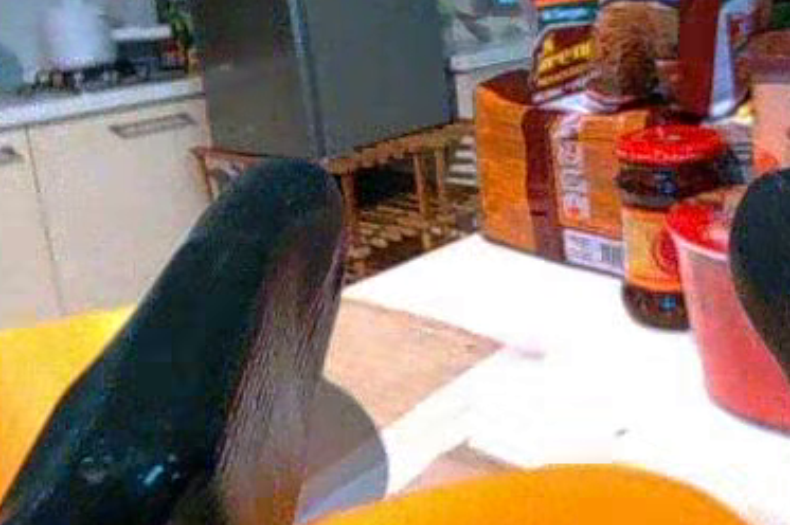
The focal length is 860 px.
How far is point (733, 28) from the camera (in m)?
0.47
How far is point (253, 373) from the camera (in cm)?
6.7
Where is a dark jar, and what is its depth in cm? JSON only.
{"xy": [672, 164], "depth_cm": 45.2}
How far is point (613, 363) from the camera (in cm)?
43.7
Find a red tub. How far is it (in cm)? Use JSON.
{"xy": [742, 375], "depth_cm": 36.6}
